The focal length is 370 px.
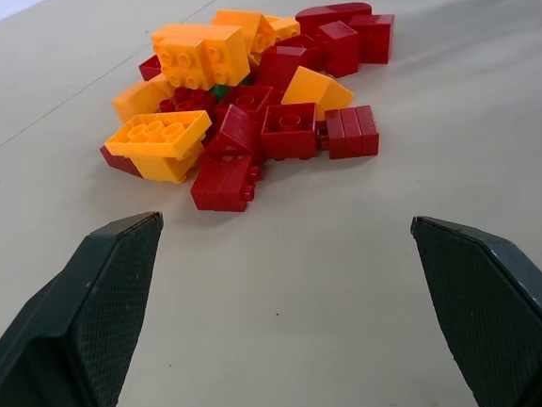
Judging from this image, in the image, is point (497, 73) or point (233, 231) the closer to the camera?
point (233, 231)

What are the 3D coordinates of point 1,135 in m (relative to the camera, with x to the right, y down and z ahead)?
(-0.223, -0.057, 0.297)

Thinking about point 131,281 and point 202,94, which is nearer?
point 131,281

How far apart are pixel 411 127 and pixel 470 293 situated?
155mm

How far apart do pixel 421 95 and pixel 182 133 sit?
15.0 cm

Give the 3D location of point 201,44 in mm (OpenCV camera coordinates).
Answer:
(-40, -91, 211)

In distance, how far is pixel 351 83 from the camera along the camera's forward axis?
0.837ft

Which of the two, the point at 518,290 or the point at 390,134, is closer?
the point at 518,290

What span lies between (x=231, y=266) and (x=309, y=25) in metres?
0.212

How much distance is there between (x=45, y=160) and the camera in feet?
0.838

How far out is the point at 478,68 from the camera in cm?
24.6

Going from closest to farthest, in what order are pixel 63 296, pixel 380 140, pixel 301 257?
pixel 63 296, pixel 301 257, pixel 380 140

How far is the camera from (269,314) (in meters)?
0.140

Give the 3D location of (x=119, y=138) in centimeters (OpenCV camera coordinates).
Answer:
(-8.5, -3.6, 20.6)

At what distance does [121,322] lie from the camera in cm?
7.3

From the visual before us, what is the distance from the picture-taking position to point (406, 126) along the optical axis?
0.215 m

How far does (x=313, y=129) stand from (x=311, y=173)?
2.3 cm

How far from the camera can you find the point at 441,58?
26.3cm

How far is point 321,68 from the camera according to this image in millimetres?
261

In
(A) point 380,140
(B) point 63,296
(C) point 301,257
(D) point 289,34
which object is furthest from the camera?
(D) point 289,34

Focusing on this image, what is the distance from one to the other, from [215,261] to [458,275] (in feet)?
0.357

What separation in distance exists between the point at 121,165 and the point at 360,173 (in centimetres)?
14.0

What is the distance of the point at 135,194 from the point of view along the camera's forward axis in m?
0.211
